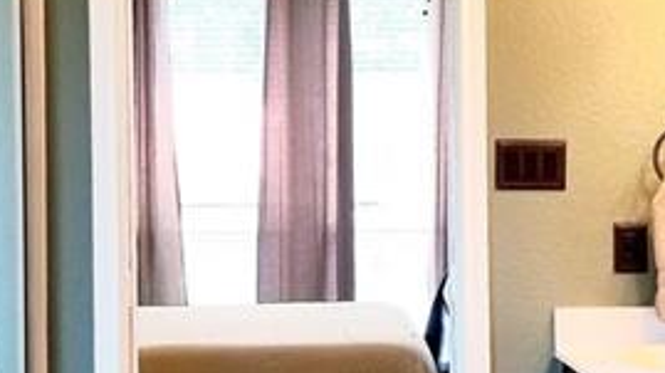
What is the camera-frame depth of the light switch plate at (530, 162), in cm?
341.1
